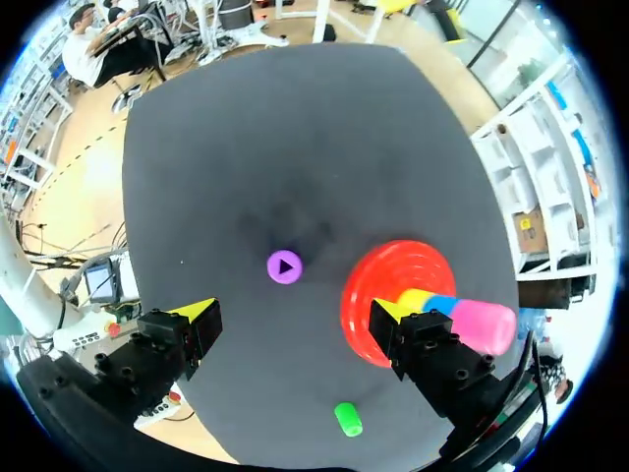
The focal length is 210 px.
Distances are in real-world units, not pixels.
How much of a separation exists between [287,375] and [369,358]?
0.10 metres

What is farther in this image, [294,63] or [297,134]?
[294,63]

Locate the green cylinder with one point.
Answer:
(346, 418)

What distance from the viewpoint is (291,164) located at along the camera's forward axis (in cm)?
26.0

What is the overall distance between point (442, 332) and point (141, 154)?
407 mm

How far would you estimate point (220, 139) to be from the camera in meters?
0.26

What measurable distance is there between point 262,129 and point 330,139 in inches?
3.81

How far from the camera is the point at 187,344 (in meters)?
0.07

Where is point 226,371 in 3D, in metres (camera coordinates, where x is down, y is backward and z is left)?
(0.184, -0.211, 0.098)

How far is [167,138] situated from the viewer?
25.5 cm

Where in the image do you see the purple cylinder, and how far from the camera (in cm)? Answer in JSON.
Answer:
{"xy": [284, 266], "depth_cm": 19.4}

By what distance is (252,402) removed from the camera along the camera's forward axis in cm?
20.5

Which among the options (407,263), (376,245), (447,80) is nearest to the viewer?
(407,263)

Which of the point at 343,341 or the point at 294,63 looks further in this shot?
the point at 294,63

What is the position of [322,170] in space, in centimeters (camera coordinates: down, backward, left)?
(-7.7, -26.2, -2.7)

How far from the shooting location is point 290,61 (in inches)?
11.66

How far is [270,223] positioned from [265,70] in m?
0.28

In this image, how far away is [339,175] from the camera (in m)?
0.26

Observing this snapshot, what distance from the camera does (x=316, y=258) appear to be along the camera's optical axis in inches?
9.59
